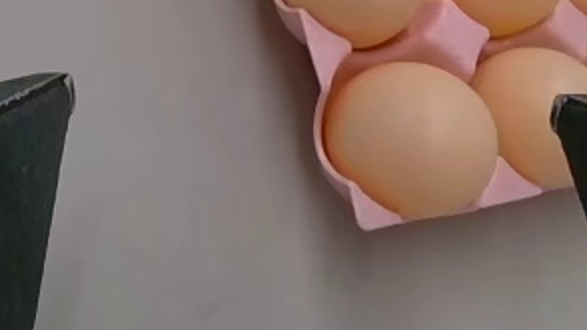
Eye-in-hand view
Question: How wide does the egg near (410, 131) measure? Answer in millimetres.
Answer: Width-wise, the egg near (410, 131) comes in at 42 mm.

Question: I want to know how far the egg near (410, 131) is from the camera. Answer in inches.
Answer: The egg near (410, 131) appears at a camera distance of 7.5 in.

